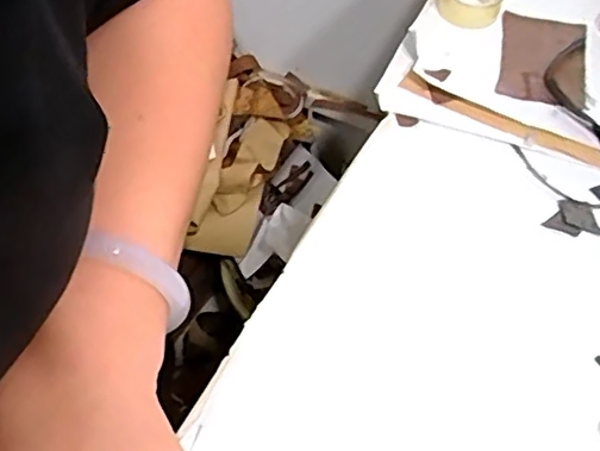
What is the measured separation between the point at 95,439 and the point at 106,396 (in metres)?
0.016

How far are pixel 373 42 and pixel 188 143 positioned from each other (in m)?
0.528

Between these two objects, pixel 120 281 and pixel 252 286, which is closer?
pixel 120 281

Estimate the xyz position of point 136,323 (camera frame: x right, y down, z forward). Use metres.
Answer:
(-0.067, 0.040, 0.271)

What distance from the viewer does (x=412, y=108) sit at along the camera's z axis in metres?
0.431

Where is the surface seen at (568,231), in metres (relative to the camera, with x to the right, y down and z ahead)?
(0.141, 0.003, 0.383)

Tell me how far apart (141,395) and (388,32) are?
0.615 m

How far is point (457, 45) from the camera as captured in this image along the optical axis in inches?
18.59

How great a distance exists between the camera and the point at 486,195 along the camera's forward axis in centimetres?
40.4

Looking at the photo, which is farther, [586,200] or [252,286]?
[252,286]

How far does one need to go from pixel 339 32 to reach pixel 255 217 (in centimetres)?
25.4

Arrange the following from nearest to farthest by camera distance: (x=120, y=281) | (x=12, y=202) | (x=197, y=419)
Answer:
(x=12, y=202), (x=120, y=281), (x=197, y=419)

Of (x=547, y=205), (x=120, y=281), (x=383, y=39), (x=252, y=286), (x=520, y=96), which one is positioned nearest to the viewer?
(x=120, y=281)

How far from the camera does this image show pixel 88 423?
246 millimetres

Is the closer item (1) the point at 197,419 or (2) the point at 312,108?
(1) the point at 197,419

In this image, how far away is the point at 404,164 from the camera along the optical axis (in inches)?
16.48

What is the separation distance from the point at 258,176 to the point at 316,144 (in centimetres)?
13.3

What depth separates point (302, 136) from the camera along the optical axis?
0.904 metres

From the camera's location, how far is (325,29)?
0.874 metres

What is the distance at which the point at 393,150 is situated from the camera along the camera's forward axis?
0.424 metres

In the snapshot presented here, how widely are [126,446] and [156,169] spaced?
0.421ft

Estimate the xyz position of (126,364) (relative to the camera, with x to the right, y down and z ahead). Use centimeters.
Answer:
(-6.9, 5.5, 26.2)

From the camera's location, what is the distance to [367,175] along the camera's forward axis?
41.5 centimetres
